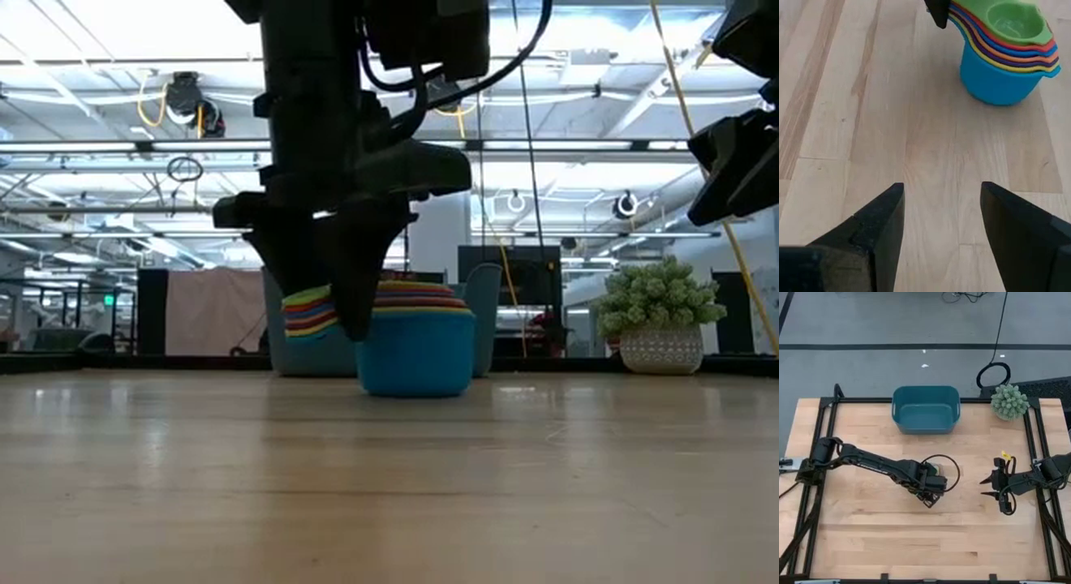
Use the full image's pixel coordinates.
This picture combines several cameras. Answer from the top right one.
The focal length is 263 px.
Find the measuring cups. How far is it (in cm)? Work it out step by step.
Location: (1006, 48)
Edges: (962, 56), (1053, 37)
Apparent span = √((1053 - 962)² + (56 - 37)²) = 93 px
Physical span ≈ 8.2 cm
Depth = focal length × physical span / apparent span = 263 × 8.2 / 93 = 23.2 cm
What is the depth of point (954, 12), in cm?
24.3
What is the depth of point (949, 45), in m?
0.310
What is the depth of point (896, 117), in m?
0.255
